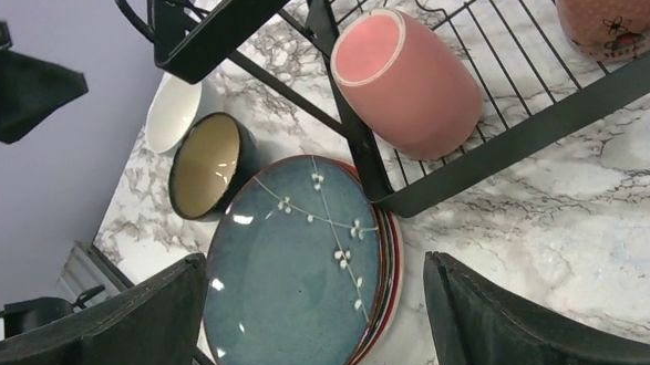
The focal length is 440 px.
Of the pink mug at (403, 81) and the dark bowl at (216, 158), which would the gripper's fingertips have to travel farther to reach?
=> The dark bowl
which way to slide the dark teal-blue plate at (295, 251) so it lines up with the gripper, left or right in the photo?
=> Right
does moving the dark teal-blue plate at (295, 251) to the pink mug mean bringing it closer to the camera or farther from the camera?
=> Closer
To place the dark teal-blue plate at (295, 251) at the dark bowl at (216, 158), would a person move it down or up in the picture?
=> Up
